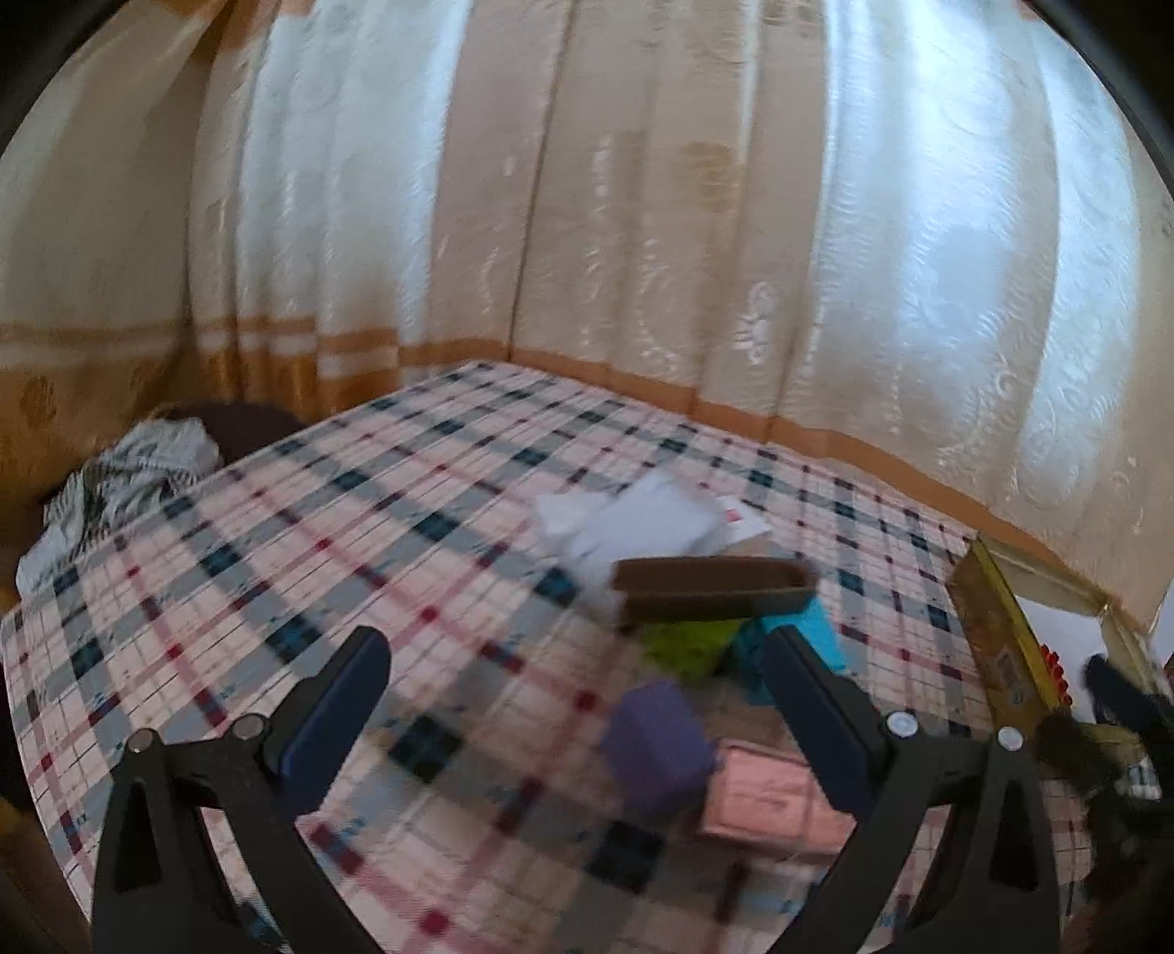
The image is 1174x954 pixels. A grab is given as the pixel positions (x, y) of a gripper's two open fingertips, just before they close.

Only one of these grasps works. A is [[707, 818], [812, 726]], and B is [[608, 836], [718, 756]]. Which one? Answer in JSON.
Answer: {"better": "B", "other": "finger_hits_object"}

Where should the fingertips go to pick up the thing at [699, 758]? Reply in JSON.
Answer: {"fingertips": [[578, 826], [732, 755]]}

